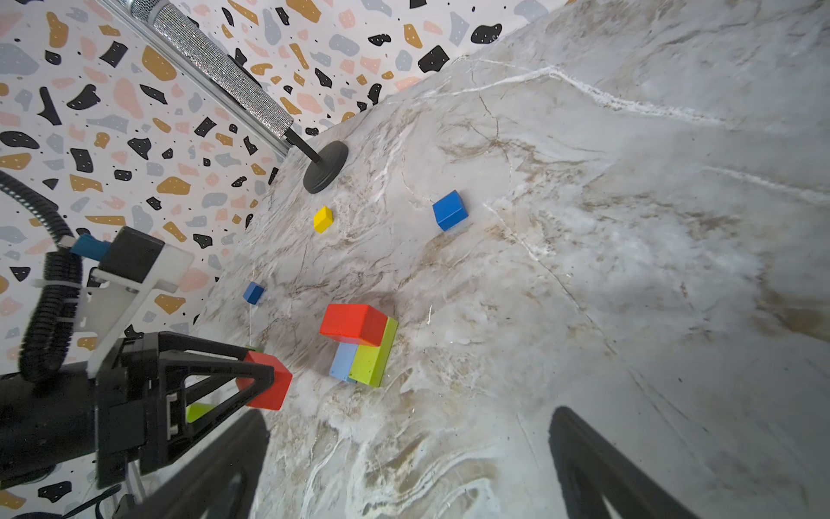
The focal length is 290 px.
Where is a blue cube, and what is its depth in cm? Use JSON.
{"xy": [255, 290], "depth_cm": 50.0}
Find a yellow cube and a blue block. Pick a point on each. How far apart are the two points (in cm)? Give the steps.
Yellow cube: at (324, 219), depth ≈ 46.3 cm
Blue block: at (448, 209), depth ≈ 30.1 cm
Gap in the image plane ≈ 17.5 cm
Depth gap = 46.3 − 30.1 = 16.2 cm
Straight-line distance = √(gap in the image plane² + depth gap²) = √(17.5² + 16.2²) = 23.8 cm
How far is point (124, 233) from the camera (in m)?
0.20
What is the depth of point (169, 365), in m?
0.19
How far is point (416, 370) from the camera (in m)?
0.25
